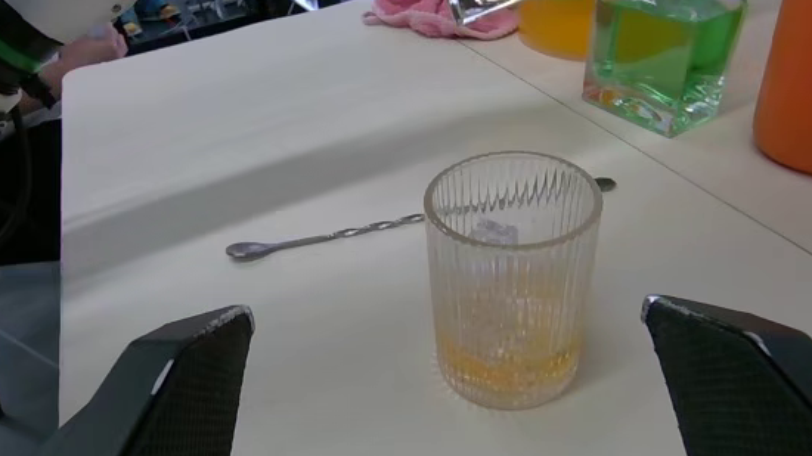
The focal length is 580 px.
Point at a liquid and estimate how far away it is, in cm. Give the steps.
Position in the image: (665, 45)
Edges: (595, 35), (725, 70)
Apparent size = √((725 − 595)² + (70 − 35)²) = 135 px
Real size ≈ 9.8 cm
Distance from the camera = focal length × real size / apparent size = 580 × 9.8 / 135 = 42.1 cm
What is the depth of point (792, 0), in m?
0.33
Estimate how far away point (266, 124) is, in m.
0.49
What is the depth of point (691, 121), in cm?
43.0
